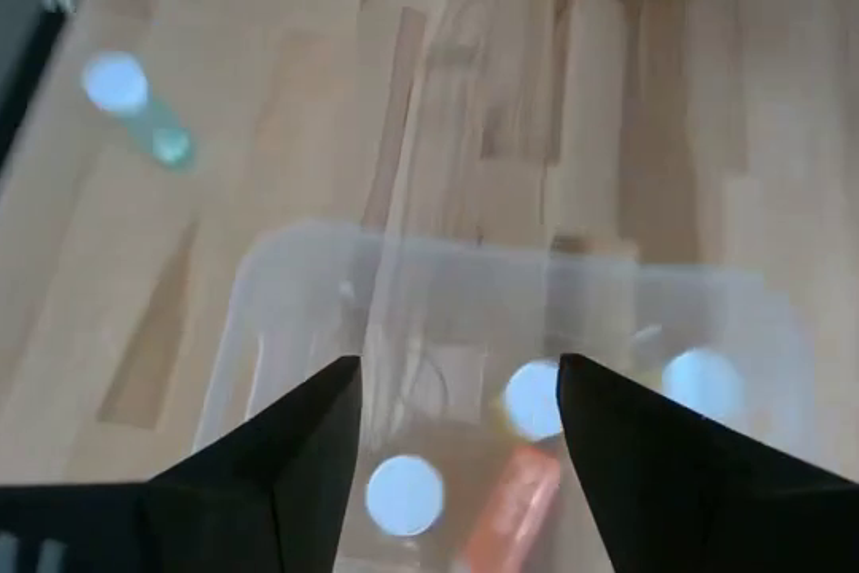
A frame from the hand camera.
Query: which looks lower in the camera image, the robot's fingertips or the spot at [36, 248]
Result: the robot's fingertips
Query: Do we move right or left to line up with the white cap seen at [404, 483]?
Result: left
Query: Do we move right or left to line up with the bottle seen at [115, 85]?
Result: left
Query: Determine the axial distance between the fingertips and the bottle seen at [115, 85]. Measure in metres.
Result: 0.156 m
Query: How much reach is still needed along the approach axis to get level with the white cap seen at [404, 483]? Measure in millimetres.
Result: 46 mm
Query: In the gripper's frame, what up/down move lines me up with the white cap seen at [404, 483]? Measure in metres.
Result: down 0.070 m
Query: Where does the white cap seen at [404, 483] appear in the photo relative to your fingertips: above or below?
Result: below
